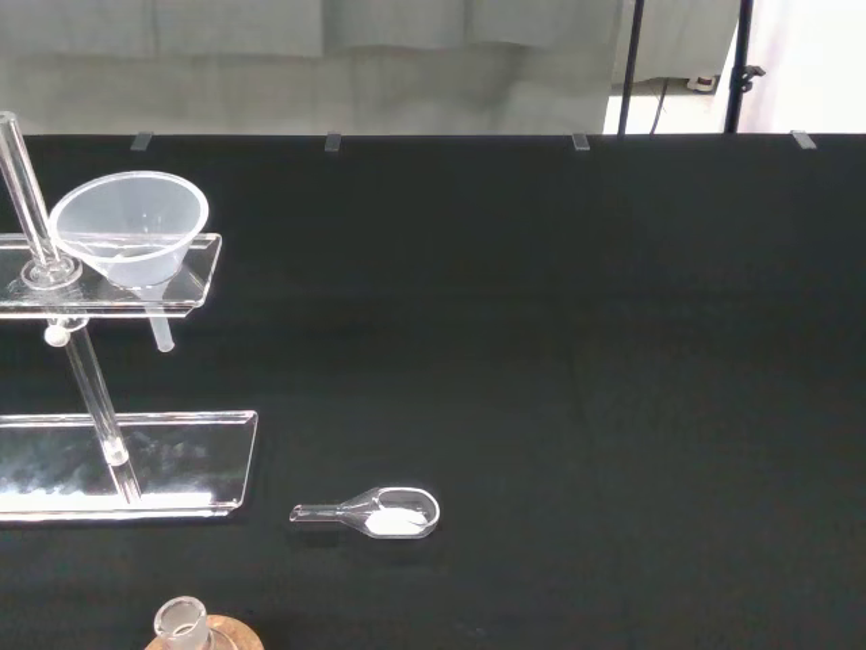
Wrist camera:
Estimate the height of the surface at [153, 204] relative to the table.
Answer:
Its height is 21.5 cm.
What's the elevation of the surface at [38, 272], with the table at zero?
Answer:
Its height is 18.6 cm.
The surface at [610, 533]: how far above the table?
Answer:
Its height is 0.0 cm.
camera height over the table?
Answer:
The camera is at 49.8 cm.
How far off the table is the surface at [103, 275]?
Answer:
It's 18.5 cm up.
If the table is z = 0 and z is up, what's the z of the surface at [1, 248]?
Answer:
It's 18.6 cm up.
